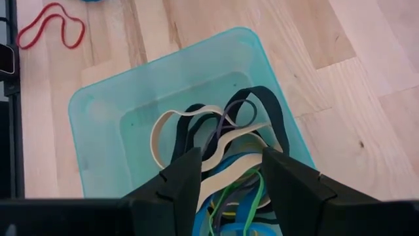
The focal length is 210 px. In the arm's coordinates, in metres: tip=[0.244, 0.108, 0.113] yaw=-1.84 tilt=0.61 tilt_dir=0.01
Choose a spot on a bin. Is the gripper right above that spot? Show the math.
Bin: pixel (98, 125)
Spot straight below the gripper: (239, 160)
Offset right in the image ≈ -0.173 m
Offset up in the image ≈ 0.044 m
Image right, in the arm's axes = (cos(yaw), sin(yaw)) = (cos(-1.84), sin(-1.84)) = (-0.266, -0.964)
Image up, in the arm's axes = (-sin(yaw), cos(yaw)) = (0.964, -0.266)
Move = offset right × image right + offset up × image up = -0.173 × (-0.266, -0.964) + 0.044 × (0.964, -0.266) = (0.088, 0.155) m
New position = tip + move = (0.244, 0.108) + (0.088, 0.155) = (0.332, 0.263) m
Distance to move = √(0.088² + 0.155²) = 0.178 m
Lined up (within 0.02 m)? 0.178 ≥ 0.02, so no
